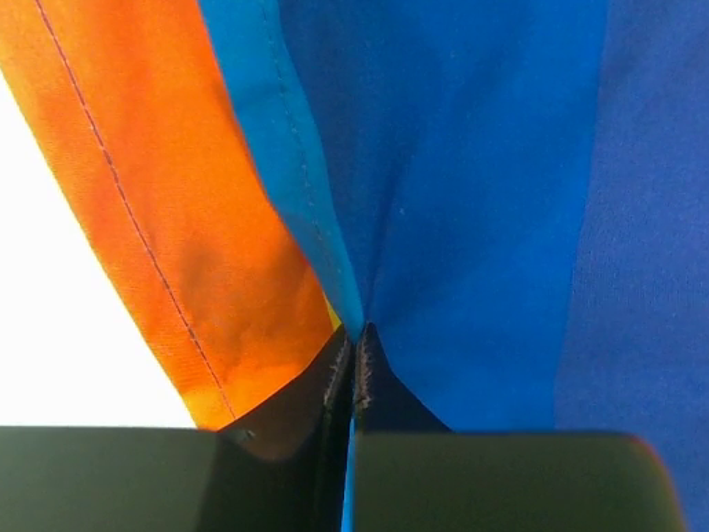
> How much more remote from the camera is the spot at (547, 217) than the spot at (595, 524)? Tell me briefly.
It's 10.5 cm farther away.
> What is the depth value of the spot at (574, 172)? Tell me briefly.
13.0 cm.
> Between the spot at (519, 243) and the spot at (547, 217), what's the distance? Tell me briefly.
My estimate is 0.9 cm.
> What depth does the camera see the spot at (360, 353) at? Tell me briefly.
Close to 11.9 cm.
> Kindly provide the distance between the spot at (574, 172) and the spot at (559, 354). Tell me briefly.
About 5.3 cm, straight-line.
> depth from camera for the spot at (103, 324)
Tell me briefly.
I'd say 13.7 cm.
